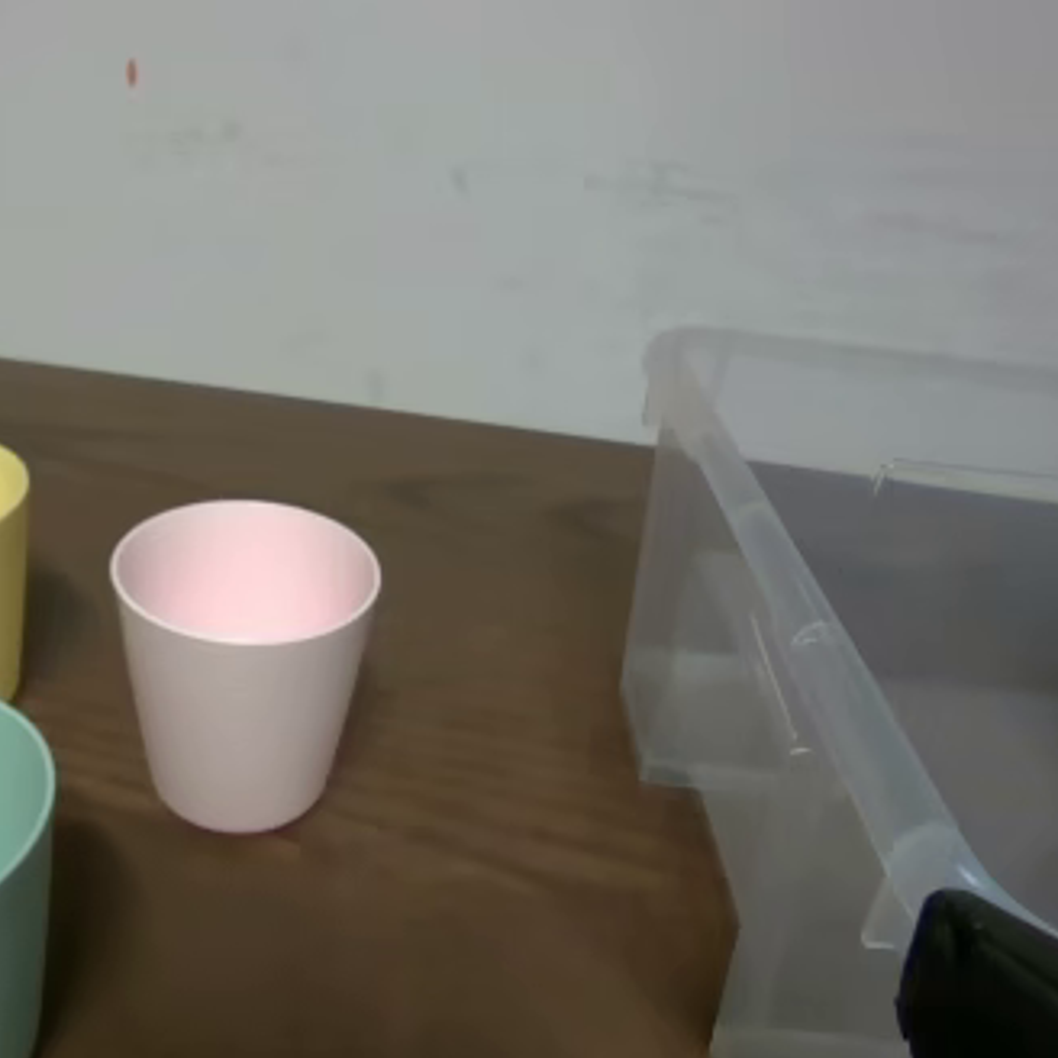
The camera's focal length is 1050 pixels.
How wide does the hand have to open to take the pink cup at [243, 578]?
6.7 cm
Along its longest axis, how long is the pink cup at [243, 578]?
10.1 cm
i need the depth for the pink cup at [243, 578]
34.2 cm
